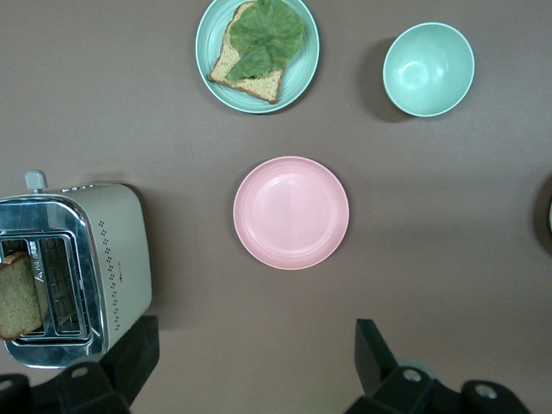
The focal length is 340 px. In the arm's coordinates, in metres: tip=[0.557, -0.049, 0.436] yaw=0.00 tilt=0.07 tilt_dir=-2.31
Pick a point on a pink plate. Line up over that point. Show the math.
Pink plate: at (291, 213)
Where the gripper would land: (284, 212)
Offset right in the image ≈ 0.013 m
Offset up in the image ≈ -0.003 m
Image right, in the arm's axes = (cos(yaw), sin(yaw)) = (cos(0.00), sin(0.00)) = (1.000, 0.000)
Image up, in the arm's axes = (-sin(yaw), cos(yaw)) = (0.000, 1.000)
Move = offset right · image right + offset up · image up = 0.013 · (1.000, 0.000) + (-0.003) · (0.000, 1.000) = (0.013, -0.003) m
Target = tip + move = (0.557, -0.049) + (0.013, -0.003) = (0.570, -0.052) m
Distance to move = √(0.013² + (-0.003)²) = 0.013 m
Lined up before moving (within 0.02 m)? 0.013 < 0.02, so yes
